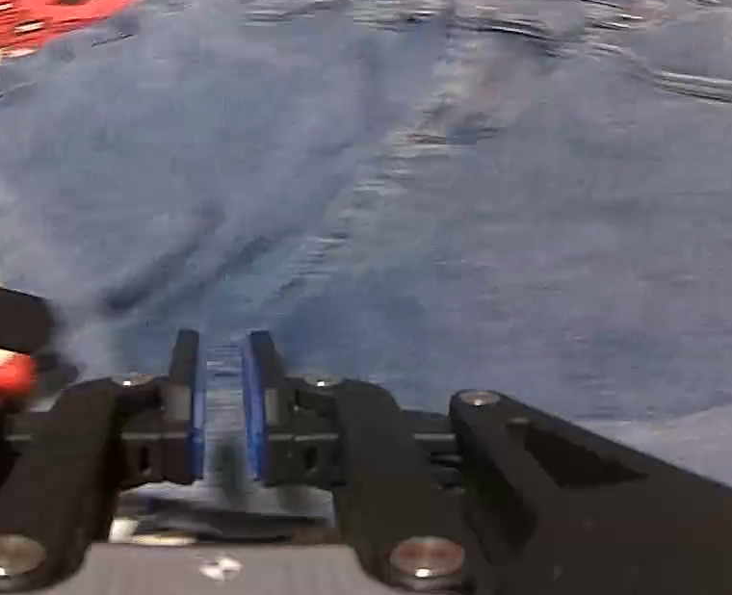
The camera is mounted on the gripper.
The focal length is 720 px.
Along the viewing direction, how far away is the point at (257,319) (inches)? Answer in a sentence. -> The point at (257,319) appears at a camera distance of 9.5 in.
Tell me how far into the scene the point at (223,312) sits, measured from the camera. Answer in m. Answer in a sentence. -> Measured from the camera, the point at (223,312) is 0.249 m away.
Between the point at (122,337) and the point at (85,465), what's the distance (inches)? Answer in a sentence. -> The vector from the point at (122,337) to the point at (85,465) has a length of 6.9 in.
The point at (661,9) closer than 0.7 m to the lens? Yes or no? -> Yes
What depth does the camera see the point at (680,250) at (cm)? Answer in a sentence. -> Along the camera's viewing axis, the point at (680,250) is 25.4 cm out.
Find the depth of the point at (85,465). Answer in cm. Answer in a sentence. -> The range from the camera to the point at (85,465) is 7.4 cm.
